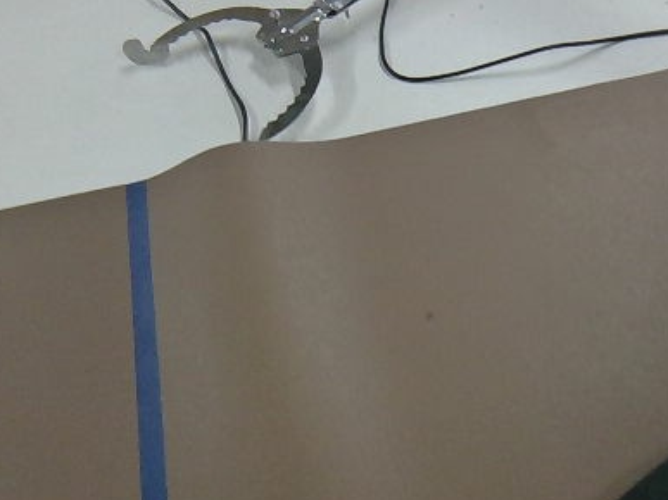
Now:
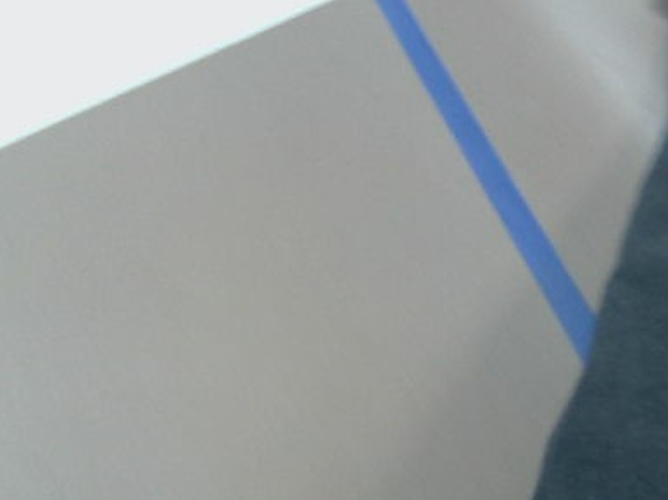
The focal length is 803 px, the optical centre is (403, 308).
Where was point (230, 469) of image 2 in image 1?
out of view
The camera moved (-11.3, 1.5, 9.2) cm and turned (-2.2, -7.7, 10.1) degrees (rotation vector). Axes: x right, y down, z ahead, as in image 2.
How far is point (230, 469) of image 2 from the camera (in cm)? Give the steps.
Match in image 1: out of view, so can't triangulate
Estimated depth: about 25.5 cm
